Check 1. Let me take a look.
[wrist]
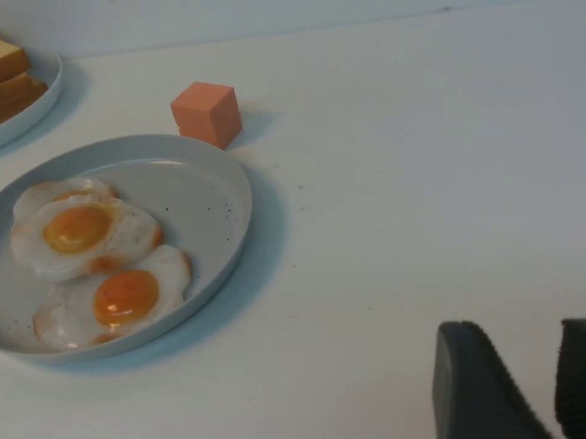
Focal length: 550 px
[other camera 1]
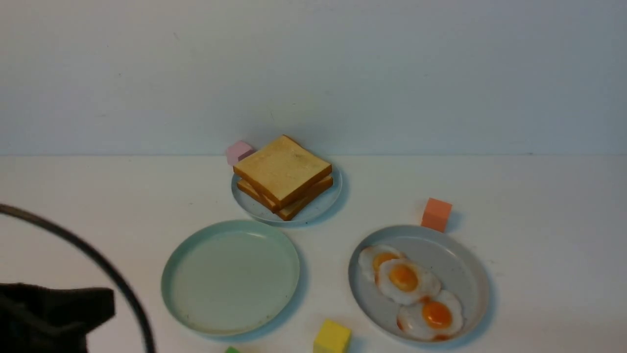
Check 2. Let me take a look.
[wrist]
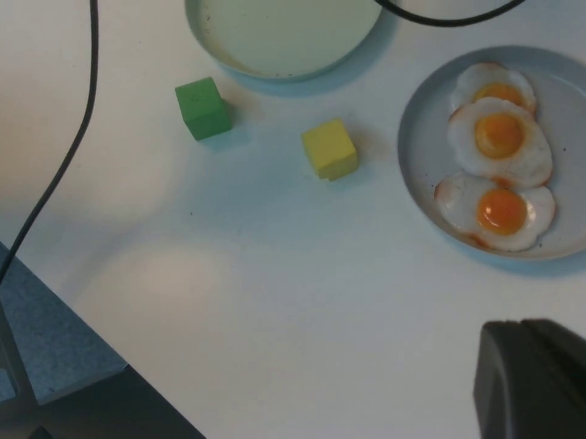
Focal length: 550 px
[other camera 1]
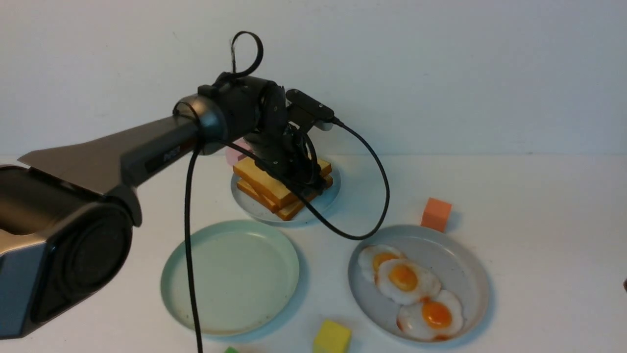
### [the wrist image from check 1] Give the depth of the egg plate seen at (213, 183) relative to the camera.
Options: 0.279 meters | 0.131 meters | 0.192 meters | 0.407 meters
0.407 meters

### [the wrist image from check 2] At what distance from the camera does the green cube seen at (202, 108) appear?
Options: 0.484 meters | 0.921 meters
0.484 meters

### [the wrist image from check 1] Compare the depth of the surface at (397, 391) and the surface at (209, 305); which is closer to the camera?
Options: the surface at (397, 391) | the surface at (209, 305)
the surface at (397, 391)

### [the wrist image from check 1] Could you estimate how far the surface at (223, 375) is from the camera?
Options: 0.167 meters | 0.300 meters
0.300 meters

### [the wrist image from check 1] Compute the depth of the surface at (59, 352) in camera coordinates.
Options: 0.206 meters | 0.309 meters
0.309 meters

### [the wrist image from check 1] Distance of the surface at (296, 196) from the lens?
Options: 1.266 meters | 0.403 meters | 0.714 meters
0.403 meters

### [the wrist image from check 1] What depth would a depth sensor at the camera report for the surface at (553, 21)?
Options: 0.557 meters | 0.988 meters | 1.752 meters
0.557 meters

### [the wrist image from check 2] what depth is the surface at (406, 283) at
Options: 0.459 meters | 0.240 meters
0.459 meters

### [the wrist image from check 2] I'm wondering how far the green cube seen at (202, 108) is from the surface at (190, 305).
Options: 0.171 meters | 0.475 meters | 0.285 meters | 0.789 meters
0.171 meters

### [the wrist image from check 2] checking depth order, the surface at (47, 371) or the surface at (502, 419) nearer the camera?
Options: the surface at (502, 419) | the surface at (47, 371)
the surface at (502, 419)

